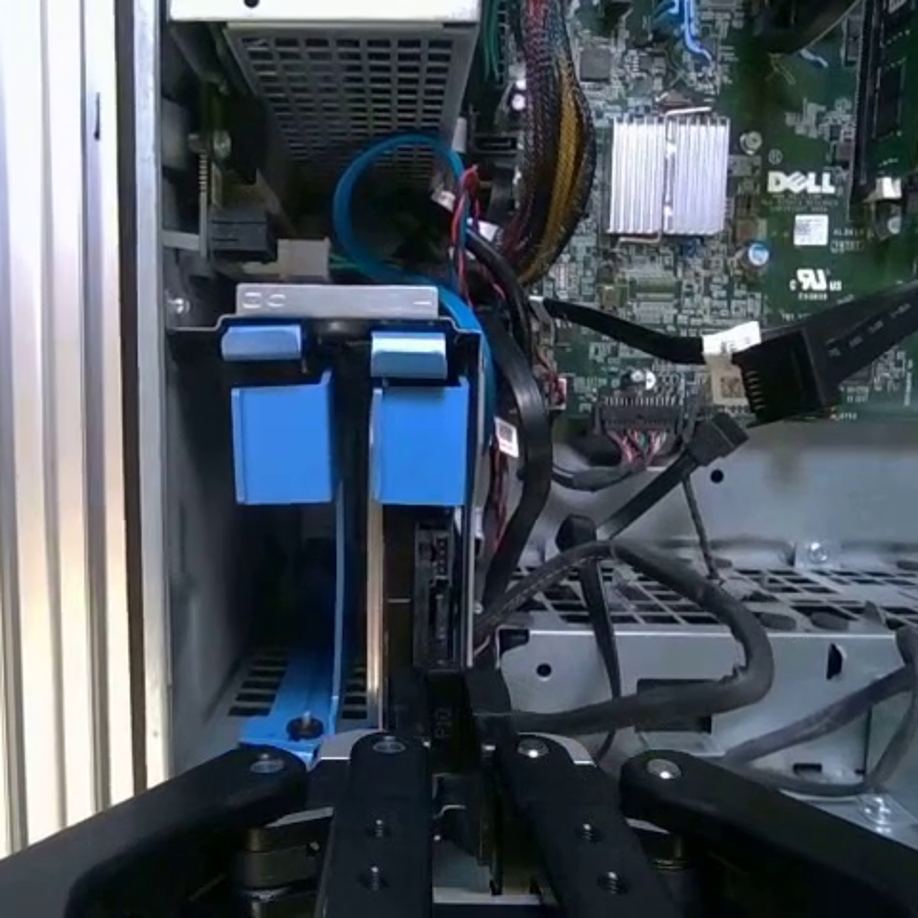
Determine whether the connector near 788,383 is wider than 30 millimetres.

No.

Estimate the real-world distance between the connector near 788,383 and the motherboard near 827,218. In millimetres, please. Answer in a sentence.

distance from the connector near 788,383 to the motherboard near 827,218 is roughly 210 millimetres

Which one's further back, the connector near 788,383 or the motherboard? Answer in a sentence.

Comparing the connector near 788,383 with the motherboard, the object at greater depth is the motherboard.

